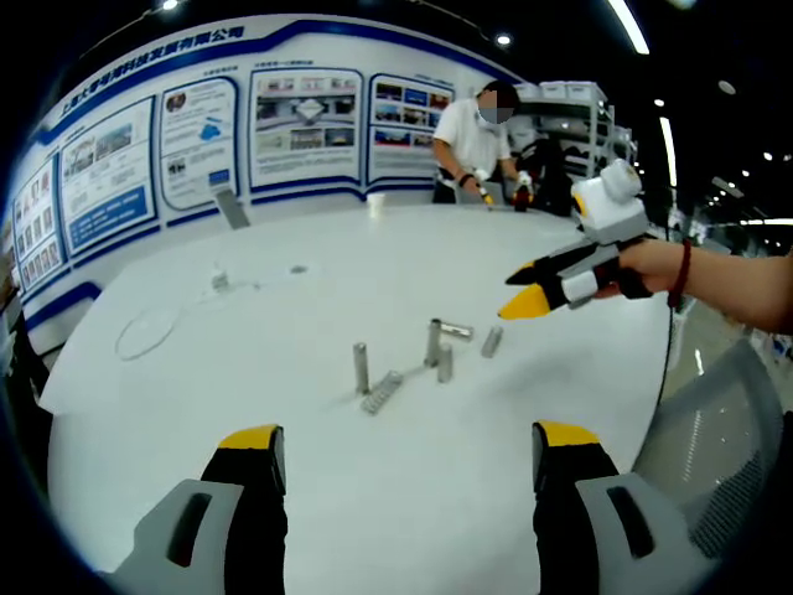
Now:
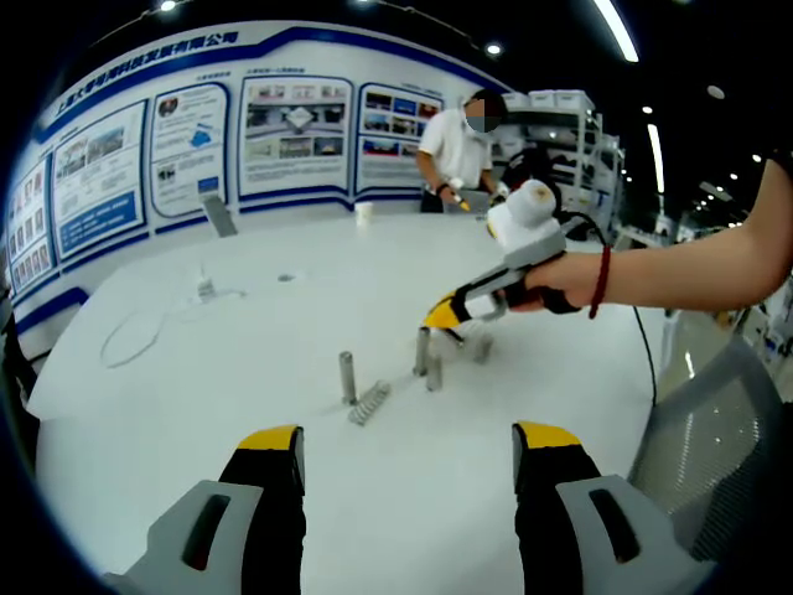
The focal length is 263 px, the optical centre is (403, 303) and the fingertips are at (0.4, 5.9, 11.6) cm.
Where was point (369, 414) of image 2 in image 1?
[380, 403]
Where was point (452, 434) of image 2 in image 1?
[462, 425]
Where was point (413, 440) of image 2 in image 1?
[423, 430]
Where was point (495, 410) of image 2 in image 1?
[504, 403]
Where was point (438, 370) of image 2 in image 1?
[448, 361]
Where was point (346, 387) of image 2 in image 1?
[359, 377]
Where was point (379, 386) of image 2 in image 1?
[391, 376]
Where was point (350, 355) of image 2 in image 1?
[363, 345]
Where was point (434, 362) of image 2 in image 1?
[445, 354]
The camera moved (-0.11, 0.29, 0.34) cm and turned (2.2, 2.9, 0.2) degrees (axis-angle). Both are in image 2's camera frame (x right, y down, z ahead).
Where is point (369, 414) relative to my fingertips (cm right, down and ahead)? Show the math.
In image 1: (380, 403)
Lens distortion: small
Corrected for the turn = (380, 403) rotated by (-2.2, -2.9, -0.2) degrees = (366, 415)
Shift in x = 366 - 369 = -3 px, too small to triangulate
Estimated depth ≈ 23.0 cm
Right of the camera ≈ -3.2 cm
Down from the camera ≈ 10.4 cm
From the fingertips = (right, down, depth) - fingertips = (-3.2, 10.4, 23.0) - (0.4, 5.9, 11.6) = (-3.6, 4.5, 11.4) cm
Between the fingers? no
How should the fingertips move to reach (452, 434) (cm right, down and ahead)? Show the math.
In image 1: (462, 425)
Lens distortion: small
Corrected for the turn = (462, 425) rotated by (-2.2, -2.9, -0.2) degrees = (450, 436)
Shift in x = 450 - 452 = -2 px, too small to triangulate
Estimated depth ≈ 21.2 cm
Right of the camera ≈ 4.4 cm
Down from the camera ≈ 11.7 cm
From the fingertips = (right, down, depth) - fingertips = (4.4, 11.7, 21.2) - (0.4, 5.9, 11.6) = (4.0, 5.8, 9.6) cm
Between the fingers? no
